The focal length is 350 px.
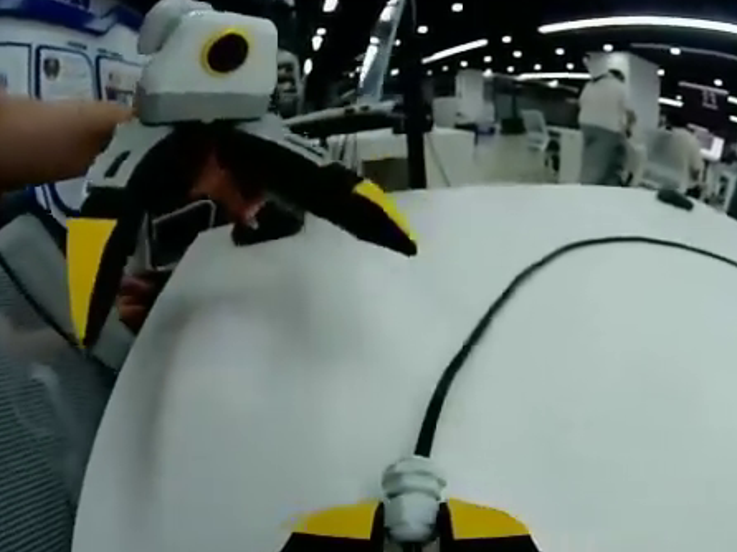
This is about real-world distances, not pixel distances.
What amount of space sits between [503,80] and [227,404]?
20.678 feet

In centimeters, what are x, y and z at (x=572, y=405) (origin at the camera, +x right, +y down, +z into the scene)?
(10.9, 6.6, 15.5)

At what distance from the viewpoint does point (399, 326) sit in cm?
23.8

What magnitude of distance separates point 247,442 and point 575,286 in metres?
0.276

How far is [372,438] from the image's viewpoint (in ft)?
0.512

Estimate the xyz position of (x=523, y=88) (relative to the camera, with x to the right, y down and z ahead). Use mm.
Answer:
(2461, -3276, 4887)

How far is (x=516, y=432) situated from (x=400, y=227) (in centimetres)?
12.2

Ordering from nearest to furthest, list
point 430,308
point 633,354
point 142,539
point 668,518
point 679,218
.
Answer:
point 668,518 < point 142,539 < point 633,354 < point 430,308 < point 679,218

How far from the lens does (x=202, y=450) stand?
15.5 centimetres

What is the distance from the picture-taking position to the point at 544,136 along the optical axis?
13.411 feet

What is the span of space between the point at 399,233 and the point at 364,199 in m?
0.027

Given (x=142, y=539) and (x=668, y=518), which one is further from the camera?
(x=142, y=539)

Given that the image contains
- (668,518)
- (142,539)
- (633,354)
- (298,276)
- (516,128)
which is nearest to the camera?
(668,518)

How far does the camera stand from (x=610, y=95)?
258.5 cm

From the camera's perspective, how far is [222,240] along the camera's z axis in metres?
0.465

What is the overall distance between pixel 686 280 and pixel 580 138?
4.000m

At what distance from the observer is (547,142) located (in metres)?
4.092

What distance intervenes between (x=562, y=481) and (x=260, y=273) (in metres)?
0.313

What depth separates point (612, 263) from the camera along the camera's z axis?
301 millimetres

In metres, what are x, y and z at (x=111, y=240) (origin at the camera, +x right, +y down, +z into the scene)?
(-0.101, -0.019, 0.111)

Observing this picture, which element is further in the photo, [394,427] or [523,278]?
[523,278]

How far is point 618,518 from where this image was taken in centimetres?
9.3

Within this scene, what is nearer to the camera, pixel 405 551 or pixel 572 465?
pixel 405 551
